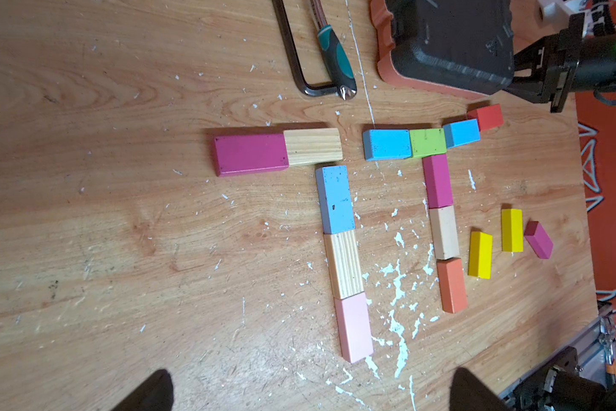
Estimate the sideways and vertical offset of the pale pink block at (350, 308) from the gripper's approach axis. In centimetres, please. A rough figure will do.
Right by 4 cm; down by 11 cm.
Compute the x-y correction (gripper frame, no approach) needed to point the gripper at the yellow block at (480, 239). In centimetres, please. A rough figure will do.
Right by 23 cm; down by 10 cm.
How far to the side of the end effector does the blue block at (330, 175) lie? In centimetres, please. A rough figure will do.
Right by 2 cm.
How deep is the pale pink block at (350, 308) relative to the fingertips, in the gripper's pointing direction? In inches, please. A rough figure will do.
6 in.
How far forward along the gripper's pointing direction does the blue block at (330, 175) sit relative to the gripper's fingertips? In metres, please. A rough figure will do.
0.20 m.
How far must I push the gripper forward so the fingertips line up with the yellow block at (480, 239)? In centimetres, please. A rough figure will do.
27 cm.
